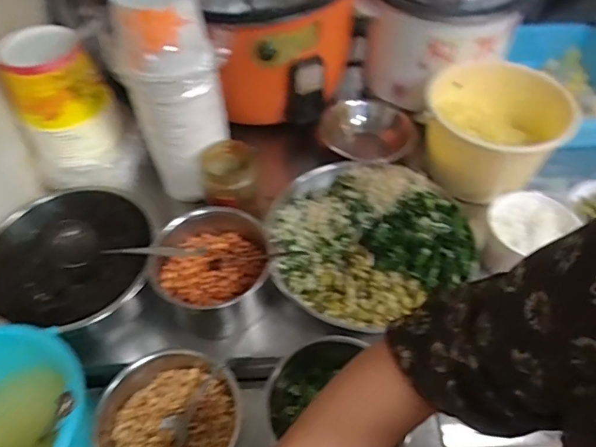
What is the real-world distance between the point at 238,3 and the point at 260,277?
1.928ft

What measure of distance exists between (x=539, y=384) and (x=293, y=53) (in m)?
0.634

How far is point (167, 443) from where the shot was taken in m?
0.533

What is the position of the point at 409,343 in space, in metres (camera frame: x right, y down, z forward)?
(0.085, 0.092, 0.356)

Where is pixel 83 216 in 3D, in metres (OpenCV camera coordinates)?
(-0.316, -0.011, 0.685)

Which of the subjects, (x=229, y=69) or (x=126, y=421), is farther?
(x=229, y=69)

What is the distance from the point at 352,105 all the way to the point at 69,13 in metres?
0.507

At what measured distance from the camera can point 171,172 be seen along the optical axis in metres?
0.737

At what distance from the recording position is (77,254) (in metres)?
0.666

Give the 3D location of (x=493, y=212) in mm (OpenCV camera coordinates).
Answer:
(279, -16, 666)

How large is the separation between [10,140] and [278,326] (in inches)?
18.89

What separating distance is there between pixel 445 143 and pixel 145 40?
44.7 centimetres

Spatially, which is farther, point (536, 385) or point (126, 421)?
point (126, 421)

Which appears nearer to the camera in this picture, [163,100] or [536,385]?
[536,385]

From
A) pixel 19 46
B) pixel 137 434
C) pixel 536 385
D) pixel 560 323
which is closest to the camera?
pixel 560 323

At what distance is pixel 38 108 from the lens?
2.148ft

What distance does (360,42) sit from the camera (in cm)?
99.0

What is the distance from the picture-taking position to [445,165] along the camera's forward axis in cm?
75.7

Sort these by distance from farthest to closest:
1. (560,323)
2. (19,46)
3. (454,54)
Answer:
(454,54)
(19,46)
(560,323)

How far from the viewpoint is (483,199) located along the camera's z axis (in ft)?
2.560

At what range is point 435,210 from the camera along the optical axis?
0.670 meters

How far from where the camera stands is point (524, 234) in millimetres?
648

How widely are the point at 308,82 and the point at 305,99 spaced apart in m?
0.037
